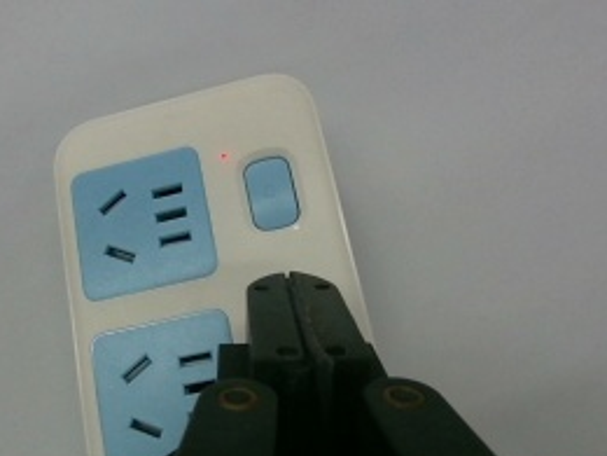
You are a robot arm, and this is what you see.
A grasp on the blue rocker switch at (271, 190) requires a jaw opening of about 0.5 inches.
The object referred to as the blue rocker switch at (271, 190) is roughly 0.7 inches long.
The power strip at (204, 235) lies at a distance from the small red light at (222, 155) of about 0.8 inches.
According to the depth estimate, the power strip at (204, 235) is 4.9 inches from the camera.
